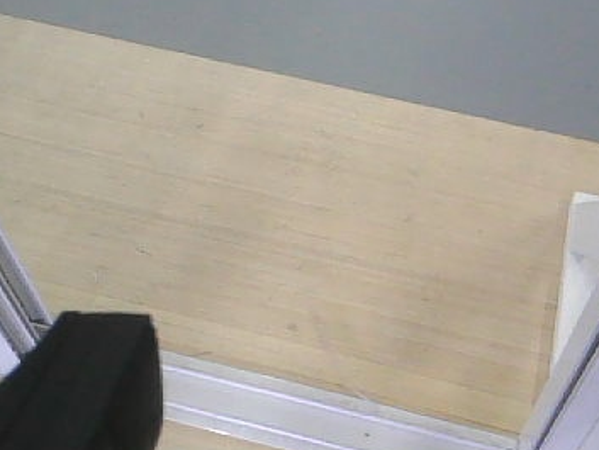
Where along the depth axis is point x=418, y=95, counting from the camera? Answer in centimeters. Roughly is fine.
144
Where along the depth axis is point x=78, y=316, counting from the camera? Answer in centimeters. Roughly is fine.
12
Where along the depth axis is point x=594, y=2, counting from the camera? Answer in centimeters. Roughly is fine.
158
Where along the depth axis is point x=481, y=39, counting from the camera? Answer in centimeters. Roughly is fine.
152
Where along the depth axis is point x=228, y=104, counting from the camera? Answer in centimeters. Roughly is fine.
141
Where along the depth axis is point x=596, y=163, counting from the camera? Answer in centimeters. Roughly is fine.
133
